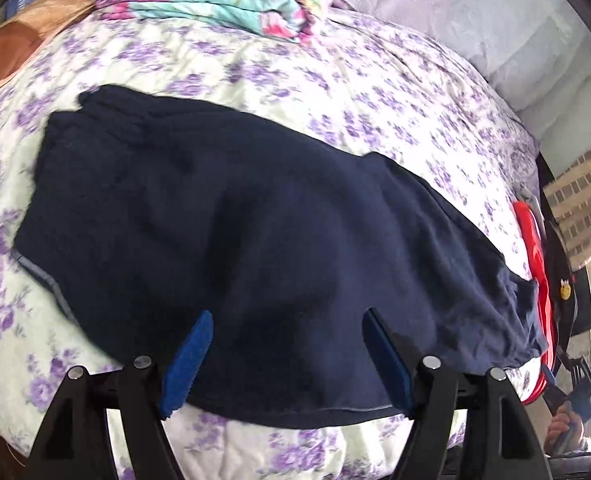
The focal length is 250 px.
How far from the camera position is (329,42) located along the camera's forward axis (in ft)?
1.298

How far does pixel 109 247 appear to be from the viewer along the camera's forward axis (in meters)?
0.106

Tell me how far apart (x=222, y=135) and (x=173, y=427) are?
6.58 inches

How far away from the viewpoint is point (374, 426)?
14.2 centimetres

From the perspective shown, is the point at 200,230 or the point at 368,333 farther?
the point at 200,230

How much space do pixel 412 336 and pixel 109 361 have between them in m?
0.211

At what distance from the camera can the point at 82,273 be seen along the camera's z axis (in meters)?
0.096

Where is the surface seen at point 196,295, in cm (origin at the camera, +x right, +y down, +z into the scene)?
(-5.0, 2.8, 11.9)

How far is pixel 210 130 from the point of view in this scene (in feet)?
0.427

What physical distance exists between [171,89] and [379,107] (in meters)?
0.303

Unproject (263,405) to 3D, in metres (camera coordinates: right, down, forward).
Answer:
(-0.016, 0.088, 0.111)

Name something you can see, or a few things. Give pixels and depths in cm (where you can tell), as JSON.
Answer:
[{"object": "brown cushion", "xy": [6, 50]}, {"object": "floral bedspread", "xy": [331, 83], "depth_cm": 30.0}, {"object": "folded teal floral blanket", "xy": [217, 6]}, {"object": "pale quilt", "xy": [426, 83], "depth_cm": 53.5}]

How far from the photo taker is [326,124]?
0.248 meters

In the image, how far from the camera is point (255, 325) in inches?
4.87

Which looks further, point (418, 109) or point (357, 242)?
point (418, 109)

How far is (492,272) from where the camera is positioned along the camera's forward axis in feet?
0.803

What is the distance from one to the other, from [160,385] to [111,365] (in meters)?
0.071

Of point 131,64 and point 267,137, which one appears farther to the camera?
point 131,64
